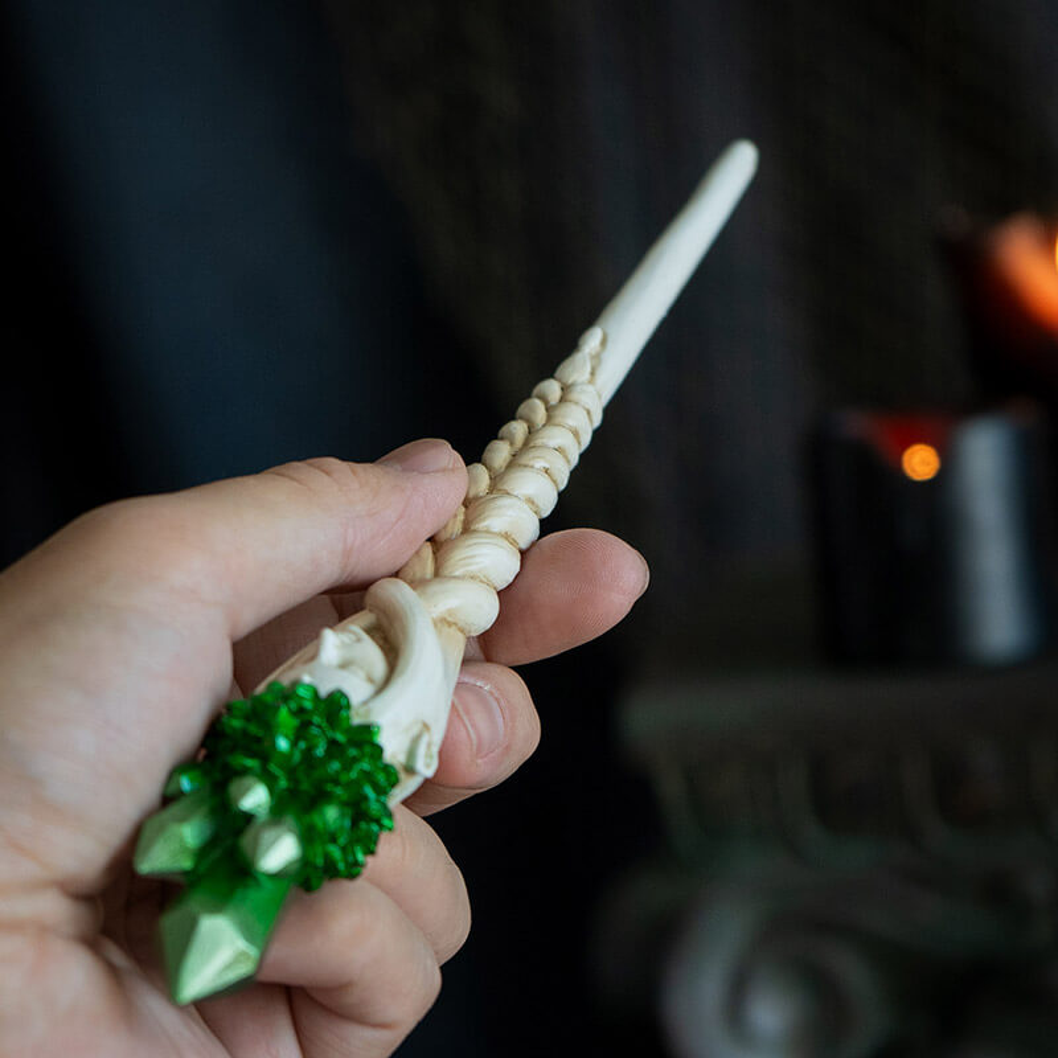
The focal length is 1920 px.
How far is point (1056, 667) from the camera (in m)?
0.618
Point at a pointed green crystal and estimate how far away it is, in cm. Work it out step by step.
Pixel: (218, 934)
Opposite edges: (169, 989), (273, 877)
Size in the image = √((273 - 169)² + (989 - 877)²) = 153 px
True size ≈ 2.6 cm
Depth = focal length × true size / size in the image = 1920 × 2.6 / 153 = 32.6 cm
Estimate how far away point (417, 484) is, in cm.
40.5
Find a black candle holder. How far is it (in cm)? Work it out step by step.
Pixel: (933, 537)
Opposite edges: (917, 415), (951, 661)
Size in the image = √((951 - 917)² + (661 - 415)²) = 248 px
True size ≈ 7.9 cm
Depth = focal length × true size / size in the image = 1920 × 7.9 / 248 = 61.2 cm
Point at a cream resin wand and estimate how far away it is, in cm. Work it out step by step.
Pixel: (386, 656)
Opposite edges: (168, 974), (750, 147)
Size in the image = √((750 - 168)² + (974 - 147)²) = 1011 px
True size ≈ 18.1 cm
Depth = focal length × true size / size in the image = 1920 × 18.1 / 1011 = 34.4 cm
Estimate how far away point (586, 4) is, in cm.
84.7
